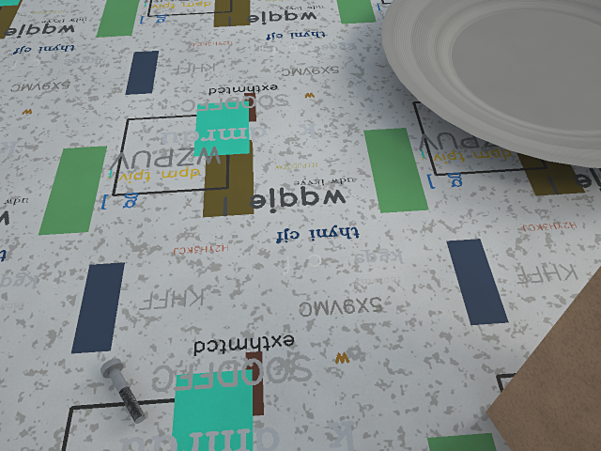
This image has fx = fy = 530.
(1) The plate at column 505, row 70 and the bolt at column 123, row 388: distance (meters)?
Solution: 0.247 m
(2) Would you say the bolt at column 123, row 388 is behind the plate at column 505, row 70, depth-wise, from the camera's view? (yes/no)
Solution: No
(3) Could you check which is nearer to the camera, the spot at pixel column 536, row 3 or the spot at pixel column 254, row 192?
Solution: The spot at pixel column 254, row 192
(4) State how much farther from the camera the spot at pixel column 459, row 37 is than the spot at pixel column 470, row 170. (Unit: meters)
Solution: 0.059 m
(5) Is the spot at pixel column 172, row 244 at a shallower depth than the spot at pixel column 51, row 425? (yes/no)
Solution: No
